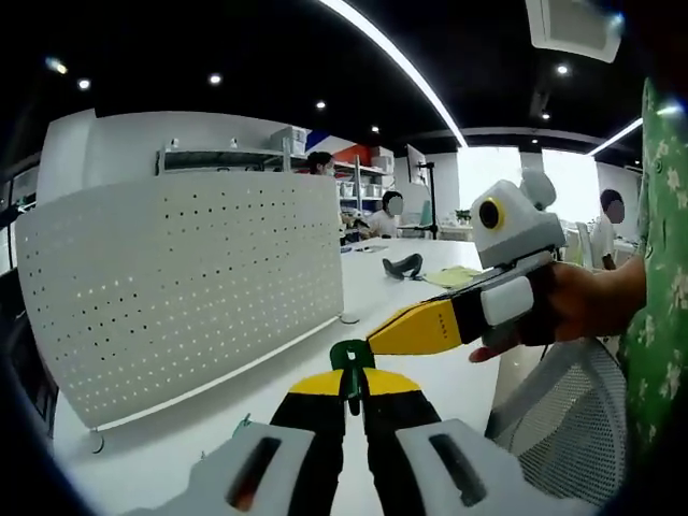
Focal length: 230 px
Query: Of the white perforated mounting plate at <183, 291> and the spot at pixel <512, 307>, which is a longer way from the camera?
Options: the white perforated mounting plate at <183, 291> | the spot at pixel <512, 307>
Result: the white perforated mounting plate at <183, 291>
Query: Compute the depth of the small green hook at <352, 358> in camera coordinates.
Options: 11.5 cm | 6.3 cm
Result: 11.5 cm
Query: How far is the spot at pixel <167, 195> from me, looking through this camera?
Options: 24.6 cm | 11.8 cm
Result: 24.6 cm
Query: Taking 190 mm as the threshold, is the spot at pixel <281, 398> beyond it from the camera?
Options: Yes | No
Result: Yes
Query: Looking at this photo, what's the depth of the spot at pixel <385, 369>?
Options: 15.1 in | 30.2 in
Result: 15.1 in
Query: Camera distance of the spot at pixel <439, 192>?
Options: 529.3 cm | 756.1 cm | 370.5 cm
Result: 529.3 cm
